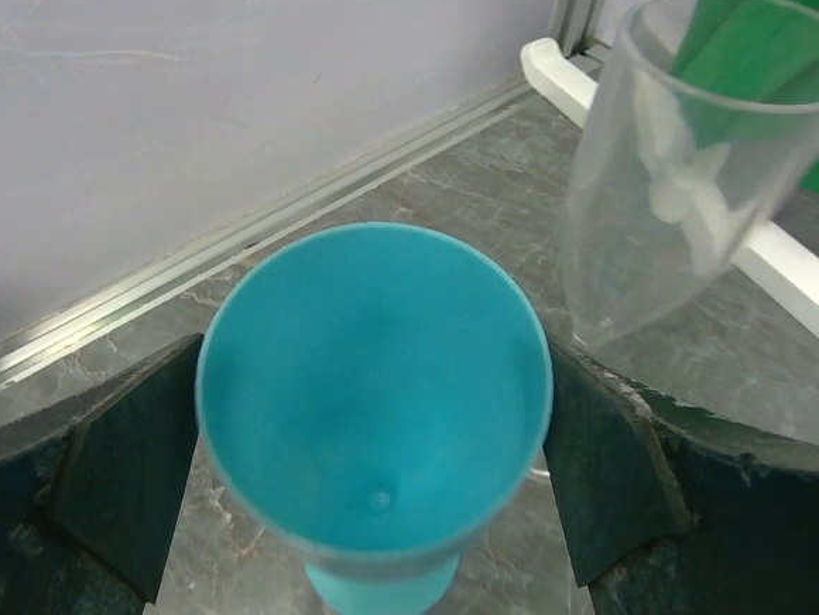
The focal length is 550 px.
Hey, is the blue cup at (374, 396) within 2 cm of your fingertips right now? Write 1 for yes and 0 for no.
0
